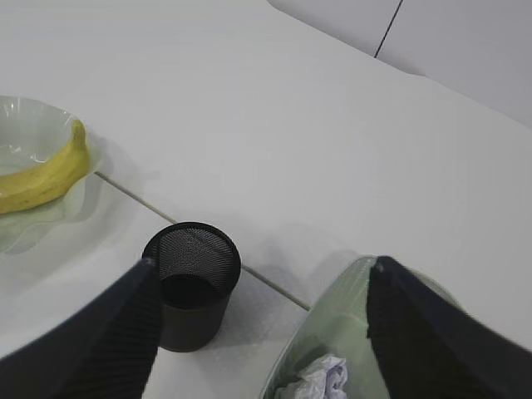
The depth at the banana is 442 mm.
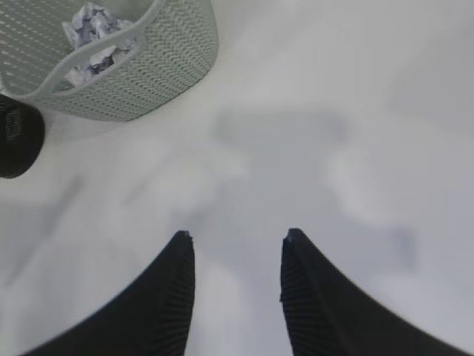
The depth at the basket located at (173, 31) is 230 mm.
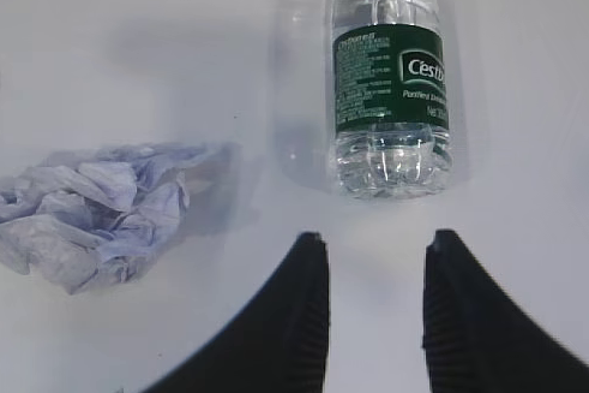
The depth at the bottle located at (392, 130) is 287 mm.
